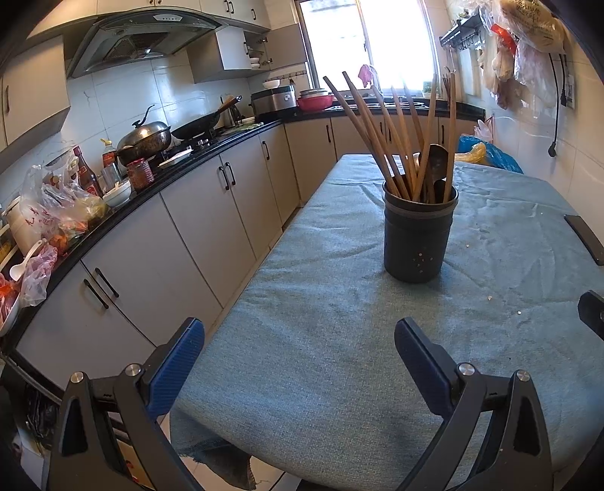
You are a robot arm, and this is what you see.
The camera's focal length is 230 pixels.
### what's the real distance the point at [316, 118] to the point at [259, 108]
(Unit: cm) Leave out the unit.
44.0

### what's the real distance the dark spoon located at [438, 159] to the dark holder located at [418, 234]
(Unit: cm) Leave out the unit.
9.3

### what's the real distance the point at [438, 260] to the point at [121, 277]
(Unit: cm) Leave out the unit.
85.9

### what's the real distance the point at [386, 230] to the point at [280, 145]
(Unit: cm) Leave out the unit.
151.8

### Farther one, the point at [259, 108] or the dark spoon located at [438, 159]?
point at [259, 108]

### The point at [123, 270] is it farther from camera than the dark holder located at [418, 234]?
yes

